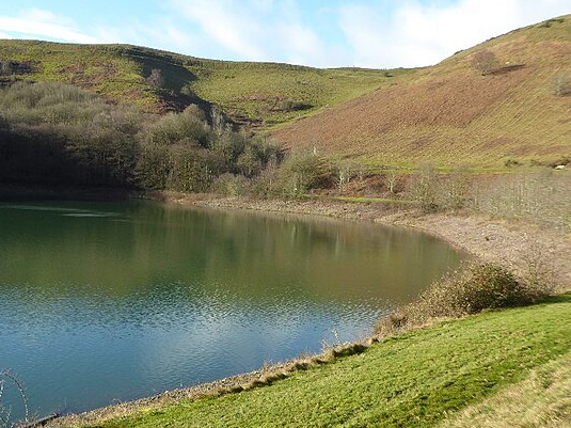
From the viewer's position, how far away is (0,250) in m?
40.1

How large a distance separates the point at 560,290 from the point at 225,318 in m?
16.1

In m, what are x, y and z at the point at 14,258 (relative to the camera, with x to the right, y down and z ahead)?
(-19.17, 3.19, 37.21)

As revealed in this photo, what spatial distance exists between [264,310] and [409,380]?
16.1 m

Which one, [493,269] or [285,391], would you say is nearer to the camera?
[285,391]

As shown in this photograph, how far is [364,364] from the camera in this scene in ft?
50.4

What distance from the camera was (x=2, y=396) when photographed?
1624cm

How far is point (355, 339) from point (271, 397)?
9.66 m

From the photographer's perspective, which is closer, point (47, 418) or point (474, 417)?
point (474, 417)

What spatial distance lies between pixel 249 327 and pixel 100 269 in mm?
15365

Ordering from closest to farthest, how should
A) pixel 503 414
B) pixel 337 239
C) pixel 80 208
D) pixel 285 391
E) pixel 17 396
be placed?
pixel 503 414 → pixel 285 391 → pixel 17 396 → pixel 337 239 → pixel 80 208

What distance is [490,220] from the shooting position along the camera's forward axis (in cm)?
5998

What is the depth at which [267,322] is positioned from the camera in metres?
25.7

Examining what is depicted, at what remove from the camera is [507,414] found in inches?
369

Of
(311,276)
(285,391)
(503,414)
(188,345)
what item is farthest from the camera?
(311,276)

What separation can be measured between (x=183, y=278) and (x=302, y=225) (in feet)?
115

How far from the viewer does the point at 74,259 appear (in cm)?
3843

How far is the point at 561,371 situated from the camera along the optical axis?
11284 mm

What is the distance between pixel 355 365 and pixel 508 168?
6970cm

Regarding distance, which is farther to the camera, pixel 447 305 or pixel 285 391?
pixel 447 305

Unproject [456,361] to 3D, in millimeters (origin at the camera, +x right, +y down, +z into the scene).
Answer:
(4293, 3721, 13521)

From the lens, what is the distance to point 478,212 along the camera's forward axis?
6499 centimetres

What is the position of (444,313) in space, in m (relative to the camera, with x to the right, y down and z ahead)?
(6.59, 4.15, 22.39)
